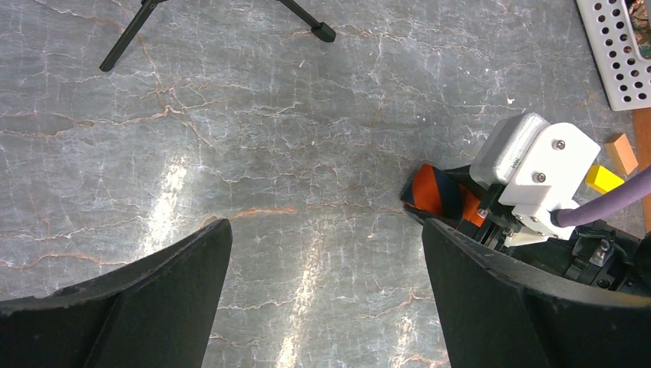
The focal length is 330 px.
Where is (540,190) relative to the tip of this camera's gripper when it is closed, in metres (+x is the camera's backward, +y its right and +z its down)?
(-0.017, 0.108, -0.016)

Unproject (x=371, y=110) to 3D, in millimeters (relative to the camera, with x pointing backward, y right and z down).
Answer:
(-322, 39, -73)

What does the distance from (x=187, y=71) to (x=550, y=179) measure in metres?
0.267

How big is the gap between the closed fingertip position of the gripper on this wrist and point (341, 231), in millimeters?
169

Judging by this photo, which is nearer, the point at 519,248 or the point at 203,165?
the point at 519,248

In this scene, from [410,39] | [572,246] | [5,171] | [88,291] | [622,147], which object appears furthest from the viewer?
[622,147]

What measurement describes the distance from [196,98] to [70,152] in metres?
0.100

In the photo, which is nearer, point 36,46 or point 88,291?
point 88,291

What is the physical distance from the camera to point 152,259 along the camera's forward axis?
97 mm

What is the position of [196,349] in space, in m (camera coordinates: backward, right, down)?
(-0.110, -0.045, 0.055)

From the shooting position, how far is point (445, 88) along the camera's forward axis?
34.8 centimetres

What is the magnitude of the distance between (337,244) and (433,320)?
5.49 inches

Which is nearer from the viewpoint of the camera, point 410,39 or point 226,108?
point 226,108

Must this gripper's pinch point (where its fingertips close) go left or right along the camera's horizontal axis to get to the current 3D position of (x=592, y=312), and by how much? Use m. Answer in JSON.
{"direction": "right", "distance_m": 0.045}

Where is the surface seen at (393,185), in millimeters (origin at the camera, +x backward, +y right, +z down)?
(-332, 63, 1)

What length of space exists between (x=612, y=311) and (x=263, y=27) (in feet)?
0.996

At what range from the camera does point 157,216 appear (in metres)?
0.267

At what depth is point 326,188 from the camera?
310mm

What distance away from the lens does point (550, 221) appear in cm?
16.7

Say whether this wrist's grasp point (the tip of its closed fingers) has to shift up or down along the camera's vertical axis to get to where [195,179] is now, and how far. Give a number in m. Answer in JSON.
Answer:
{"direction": "up", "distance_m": 0.024}

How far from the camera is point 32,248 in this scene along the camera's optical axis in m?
0.242

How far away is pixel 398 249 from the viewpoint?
1.100 ft

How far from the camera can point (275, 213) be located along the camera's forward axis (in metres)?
0.297

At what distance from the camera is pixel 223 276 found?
138 mm

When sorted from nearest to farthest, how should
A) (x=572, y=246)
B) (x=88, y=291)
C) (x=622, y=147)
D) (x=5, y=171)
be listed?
(x=88, y=291) < (x=572, y=246) < (x=5, y=171) < (x=622, y=147)

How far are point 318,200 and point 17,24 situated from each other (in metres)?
0.258

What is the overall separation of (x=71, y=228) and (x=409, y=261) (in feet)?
0.969
